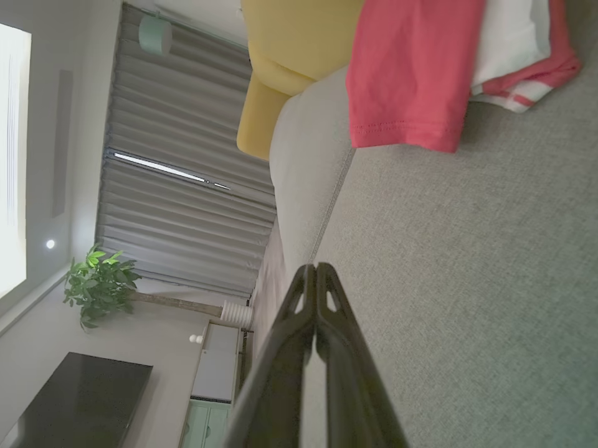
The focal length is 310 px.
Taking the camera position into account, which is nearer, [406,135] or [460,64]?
[460,64]

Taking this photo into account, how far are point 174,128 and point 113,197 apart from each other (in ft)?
3.59

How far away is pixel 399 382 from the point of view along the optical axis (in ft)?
0.59

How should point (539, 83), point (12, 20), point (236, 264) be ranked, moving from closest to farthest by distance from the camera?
point (539, 83) < point (12, 20) < point (236, 264)

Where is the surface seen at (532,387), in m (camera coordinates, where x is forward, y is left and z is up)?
(0.112, -0.094, -0.066)

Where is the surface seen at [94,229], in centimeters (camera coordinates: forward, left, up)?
(367.8, 239.2, -6.6)

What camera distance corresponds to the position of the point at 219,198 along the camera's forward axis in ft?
12.36

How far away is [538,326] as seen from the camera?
11.7 centimetres

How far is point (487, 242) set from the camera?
152mm

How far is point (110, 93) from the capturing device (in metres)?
3.26

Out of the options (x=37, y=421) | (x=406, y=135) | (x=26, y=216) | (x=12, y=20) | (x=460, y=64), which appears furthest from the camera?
(x=26, y=216)

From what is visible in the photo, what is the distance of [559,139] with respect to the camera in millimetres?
132

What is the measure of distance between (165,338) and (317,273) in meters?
3.54

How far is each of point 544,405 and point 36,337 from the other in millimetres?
3690

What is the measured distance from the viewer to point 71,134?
3285 mm

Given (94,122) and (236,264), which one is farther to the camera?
(236,264)

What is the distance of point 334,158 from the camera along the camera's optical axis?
1.969 ft

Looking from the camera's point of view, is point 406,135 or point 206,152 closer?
point 406,135

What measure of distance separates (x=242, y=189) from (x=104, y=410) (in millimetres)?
2502

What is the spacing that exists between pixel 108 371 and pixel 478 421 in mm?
3115

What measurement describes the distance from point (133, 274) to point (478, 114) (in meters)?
3.61

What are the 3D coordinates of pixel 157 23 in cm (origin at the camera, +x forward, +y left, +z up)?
(269.5, 117.3, 167.2)

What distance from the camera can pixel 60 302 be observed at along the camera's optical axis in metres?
3.17
